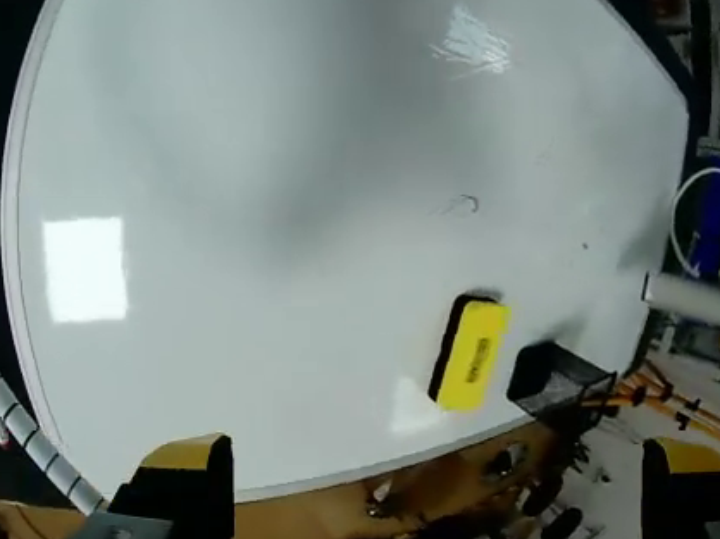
Which is the closer of the two, pixel column 526, row 183 or pixel column 340, row 86?
pixel column 340, row 86

So how far away from us is the eraser seen at column 471, row 352 in this picture, in centimetres?
30.7

What is the distance between the camera and the holder seen at column 553, row 376, in centimetres?
34.2

Please determine whether pixel column 627, row 216 is closer to the camera than pixel column 295, row 508. (yes/no)
yes

Work out how far pixel column 397, row 412 is from the camera's viewpoint. In centimetres, please.
32.5

Does pixel column 617, row 410 fall at a range of less than 390 cm from the camera? (yes/no)
yes

Give an estimate of the distance between the holder seen at column 553, row 376 and the eraser seen at column 471, row 352. In centimetres, please.
12.3

